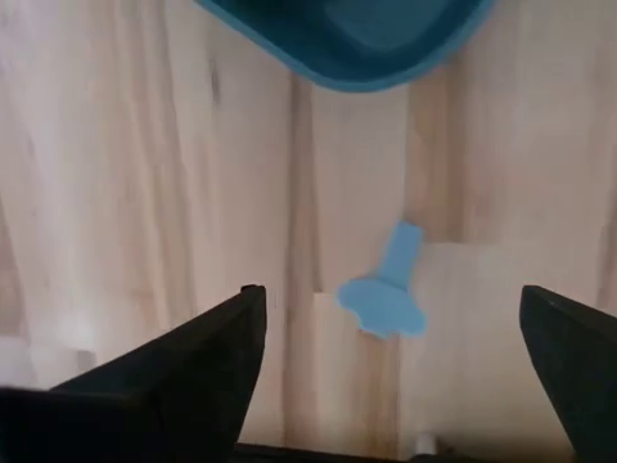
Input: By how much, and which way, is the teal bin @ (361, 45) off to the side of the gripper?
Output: left: 10mm
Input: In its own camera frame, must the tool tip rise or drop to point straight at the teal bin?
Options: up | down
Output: up
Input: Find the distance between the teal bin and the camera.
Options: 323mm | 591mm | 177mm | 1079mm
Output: 177mm
